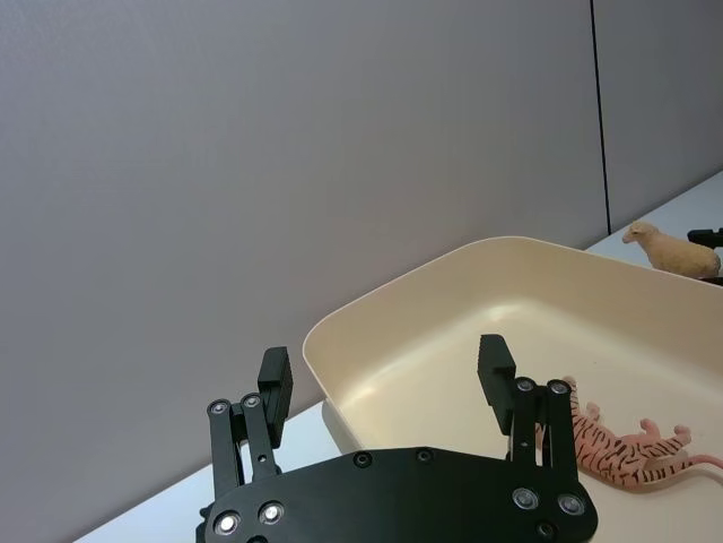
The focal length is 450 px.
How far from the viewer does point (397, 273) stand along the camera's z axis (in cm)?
43.8

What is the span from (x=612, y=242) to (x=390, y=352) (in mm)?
305

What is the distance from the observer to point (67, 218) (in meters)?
0.304

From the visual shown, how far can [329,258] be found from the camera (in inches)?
15.78

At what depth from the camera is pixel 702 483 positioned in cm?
26.3

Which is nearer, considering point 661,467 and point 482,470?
point 482,470

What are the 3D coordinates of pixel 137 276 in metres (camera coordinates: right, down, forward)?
(-0.170, 0.009, 0.334)

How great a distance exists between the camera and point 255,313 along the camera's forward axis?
15.10 inches

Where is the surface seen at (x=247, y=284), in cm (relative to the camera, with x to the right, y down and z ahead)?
(-9.7, 1.7, 37.4)

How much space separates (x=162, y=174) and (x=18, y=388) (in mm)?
185

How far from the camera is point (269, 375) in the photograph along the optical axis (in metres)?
0.165

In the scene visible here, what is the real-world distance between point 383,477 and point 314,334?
0.274 metres

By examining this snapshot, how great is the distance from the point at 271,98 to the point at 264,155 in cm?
4.3

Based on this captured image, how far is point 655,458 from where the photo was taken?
255 mm

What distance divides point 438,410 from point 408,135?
0.787 feet

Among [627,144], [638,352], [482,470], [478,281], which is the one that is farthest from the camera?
[627,144]

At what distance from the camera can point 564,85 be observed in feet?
1.530

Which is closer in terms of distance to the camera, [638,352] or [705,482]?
[705,482]

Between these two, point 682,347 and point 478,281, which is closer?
point 682,347

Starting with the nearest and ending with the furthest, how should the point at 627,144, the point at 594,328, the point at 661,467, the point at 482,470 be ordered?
the point at 482,470 < the point at 661,467 < the point at 594,328 < the point at 627,144

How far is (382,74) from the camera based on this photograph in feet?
1.236

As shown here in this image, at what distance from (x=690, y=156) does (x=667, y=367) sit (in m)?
0.392

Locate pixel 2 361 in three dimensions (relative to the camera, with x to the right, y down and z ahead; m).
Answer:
(-0.252, 0.068, 0.309)
